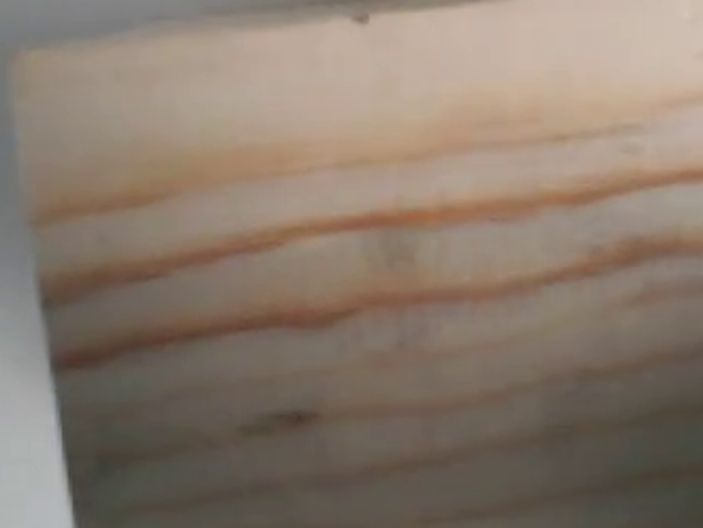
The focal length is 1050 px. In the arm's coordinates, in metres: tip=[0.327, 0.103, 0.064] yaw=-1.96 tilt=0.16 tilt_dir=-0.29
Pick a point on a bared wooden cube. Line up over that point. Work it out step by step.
Bared wooden cube: pixel (424, 315)
Where the gripper would land: (415, 436)
Error right in the image ≈ 0.001 m
Error up in the image ≈ 0.020 m
Image right, in the arm's axes = (cos(yaw), sin(yaw)) = (cos(-1.96), sin(-1.96)) = (-0.379, -0.925)
Image up, in the arm's axes = (-sin(yaw), cos(yaw)) = (0.925, -0.379)
Move = error right × image right + error up × image up = 0.001 × (-0.379, -0.925) + 0.020 × (0.925, -0.379) = (0.018, -0.009) m
Goal = tip + move = (0.327, 0.103) + (0.018, -0.009) = (0.345, 0.094) m
Length of the move = √(0.018² + (-0.009)²) = 0.02012 m
Lined up before moving (within 0.02 m)? 0.02012 ≥ 0.02, so no
